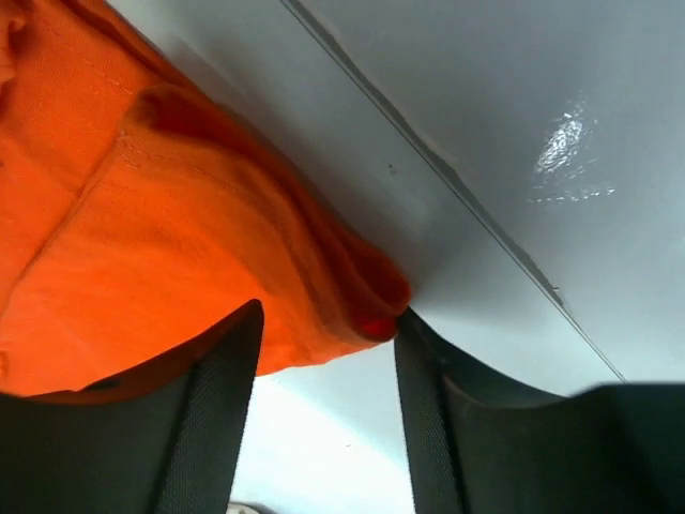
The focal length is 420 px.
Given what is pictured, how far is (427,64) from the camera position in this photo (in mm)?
86

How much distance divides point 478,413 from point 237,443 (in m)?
0.078

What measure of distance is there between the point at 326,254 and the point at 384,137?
0.129 feet

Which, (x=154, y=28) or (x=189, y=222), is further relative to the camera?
(x=189, y=222)

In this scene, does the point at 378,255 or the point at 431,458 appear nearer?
the point at 431,458

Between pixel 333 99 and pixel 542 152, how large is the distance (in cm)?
5.0

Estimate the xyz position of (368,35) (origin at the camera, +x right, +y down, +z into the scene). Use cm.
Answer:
(0.5, -4.6, 8.5)

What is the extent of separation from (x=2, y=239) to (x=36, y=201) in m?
0.046

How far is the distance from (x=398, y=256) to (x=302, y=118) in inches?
2.06

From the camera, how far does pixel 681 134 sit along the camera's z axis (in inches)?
3.25

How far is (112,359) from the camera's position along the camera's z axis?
246mm

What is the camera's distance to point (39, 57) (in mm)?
117

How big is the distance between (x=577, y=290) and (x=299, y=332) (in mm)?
93

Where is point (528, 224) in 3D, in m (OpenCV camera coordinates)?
(0.049, -0.010, 0.110)

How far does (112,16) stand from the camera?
0.336 ft

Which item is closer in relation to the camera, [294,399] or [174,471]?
[174,471]

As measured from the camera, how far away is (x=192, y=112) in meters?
0.113

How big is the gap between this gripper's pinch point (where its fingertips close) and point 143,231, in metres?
0.072

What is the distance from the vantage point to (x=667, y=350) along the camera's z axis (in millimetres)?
126

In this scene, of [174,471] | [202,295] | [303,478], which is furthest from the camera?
[303,478]

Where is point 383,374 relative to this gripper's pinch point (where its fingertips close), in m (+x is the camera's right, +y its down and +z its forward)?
(0.025, 0.035, 0.042)

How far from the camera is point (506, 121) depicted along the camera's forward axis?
9.2cm

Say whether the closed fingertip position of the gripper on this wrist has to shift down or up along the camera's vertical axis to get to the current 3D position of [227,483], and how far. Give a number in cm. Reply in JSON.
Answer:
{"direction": "down", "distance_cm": 3.9}

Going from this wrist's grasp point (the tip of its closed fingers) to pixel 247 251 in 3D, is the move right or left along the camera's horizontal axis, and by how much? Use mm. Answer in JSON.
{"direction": "left", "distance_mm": 26}

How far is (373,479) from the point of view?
0.304 meters

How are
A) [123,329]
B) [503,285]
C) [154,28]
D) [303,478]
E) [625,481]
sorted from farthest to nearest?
[303,478]
[123,329]
[503,285]
[154,28]
[625,481]

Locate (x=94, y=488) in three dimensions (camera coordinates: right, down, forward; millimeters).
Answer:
(-31, 29, 53)
